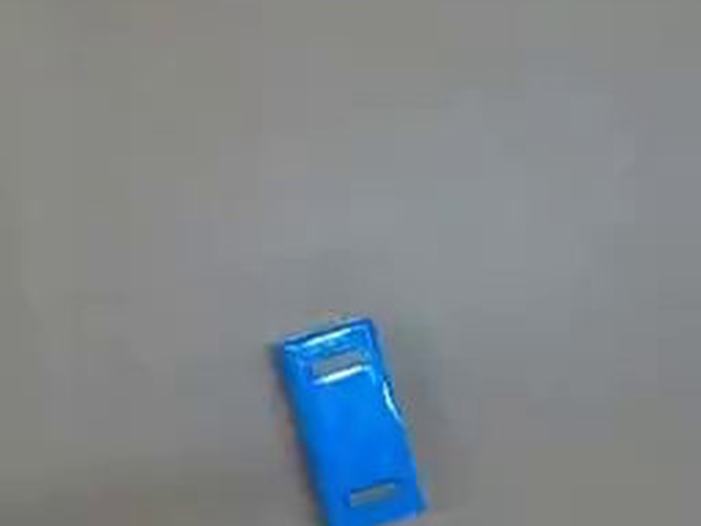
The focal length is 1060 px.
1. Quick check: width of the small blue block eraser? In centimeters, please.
5.2 centimeters
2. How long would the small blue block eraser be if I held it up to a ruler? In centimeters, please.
10.7 centimeters
